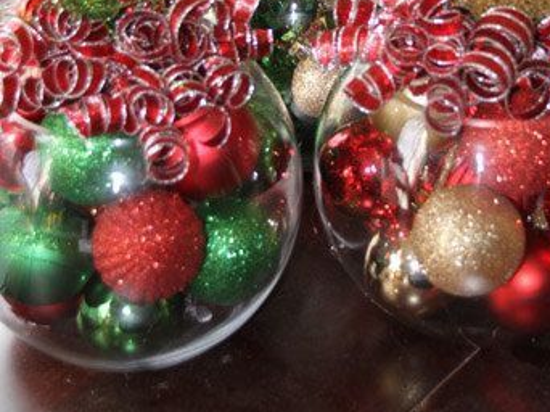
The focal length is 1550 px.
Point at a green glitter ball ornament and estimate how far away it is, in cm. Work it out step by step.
Location: (89, 163)
Opposite edges: (37, 144), (143, 182)
Size in the image = √((143 − 37)² + (182 − 144)²) = 113 px
Real size ≈ 6.0 cm
Depth = focal length × real size ÷ size in the image = 1550 × 6.0 ÷ 113 = 82.3 cm
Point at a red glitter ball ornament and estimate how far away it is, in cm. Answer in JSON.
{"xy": [518, 153], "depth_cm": 82.6}
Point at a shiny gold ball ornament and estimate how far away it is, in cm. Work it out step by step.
Location: (468, 240)
Opposite edges: (417, 213), (517, 266)
Size in the image = √((517 − 417)² + (266 − 213)²) = 113 px
Real size ≈ 6.0 cm
Depth = focal length × real size ÷ size in the image = 1550 × 6.0 ÷ 113 = 82.3 cm
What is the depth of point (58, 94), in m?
0.820
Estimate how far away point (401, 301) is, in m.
0.887
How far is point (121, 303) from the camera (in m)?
0.845
